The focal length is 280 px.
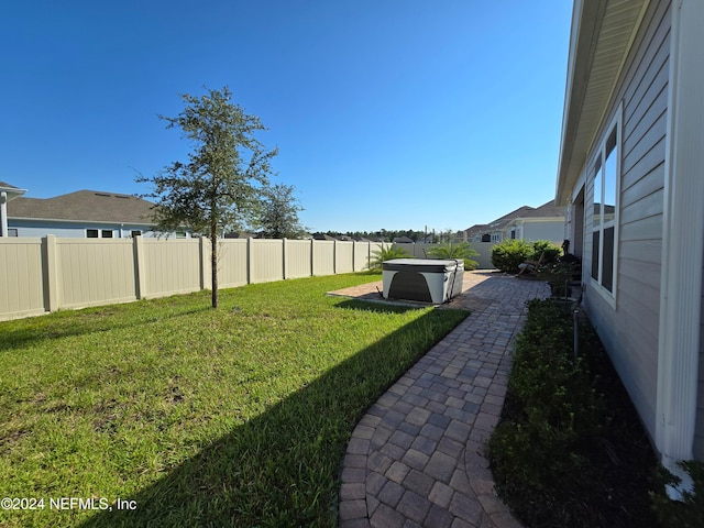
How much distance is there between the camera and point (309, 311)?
19.9 ft

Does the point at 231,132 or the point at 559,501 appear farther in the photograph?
the point at 231,132

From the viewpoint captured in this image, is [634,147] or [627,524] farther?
[634,147]

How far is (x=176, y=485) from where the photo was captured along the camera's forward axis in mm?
1684

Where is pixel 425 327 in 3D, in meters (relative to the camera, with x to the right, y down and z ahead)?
(1.22, 1.06, 4.75)

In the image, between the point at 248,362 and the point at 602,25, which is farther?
the point at 248,362

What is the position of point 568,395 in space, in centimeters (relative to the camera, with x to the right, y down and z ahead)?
(146, 89, 192)

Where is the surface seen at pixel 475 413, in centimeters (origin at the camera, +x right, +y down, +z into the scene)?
(105, 127, 242)

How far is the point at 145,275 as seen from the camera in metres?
7.40

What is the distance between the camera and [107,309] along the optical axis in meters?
6.34

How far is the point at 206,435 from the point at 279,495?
2.99 ft

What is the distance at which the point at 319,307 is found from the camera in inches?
253

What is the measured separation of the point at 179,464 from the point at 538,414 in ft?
7.56

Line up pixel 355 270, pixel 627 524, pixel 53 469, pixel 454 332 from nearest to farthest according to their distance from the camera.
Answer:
pixel 627 524 → pixel 53 469 → pixel 454 332 → pixel 355 270

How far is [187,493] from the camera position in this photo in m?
1.62

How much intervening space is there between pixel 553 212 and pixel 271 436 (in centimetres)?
2159

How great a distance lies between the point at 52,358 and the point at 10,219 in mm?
16677

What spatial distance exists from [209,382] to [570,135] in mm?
6346

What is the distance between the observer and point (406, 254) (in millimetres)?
16859

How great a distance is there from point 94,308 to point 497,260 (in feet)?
49.2

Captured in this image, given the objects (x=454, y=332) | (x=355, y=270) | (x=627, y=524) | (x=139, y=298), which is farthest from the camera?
(x=355, y=270)

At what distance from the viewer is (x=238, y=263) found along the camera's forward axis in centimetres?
972

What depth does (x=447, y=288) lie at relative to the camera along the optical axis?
22.3 feet
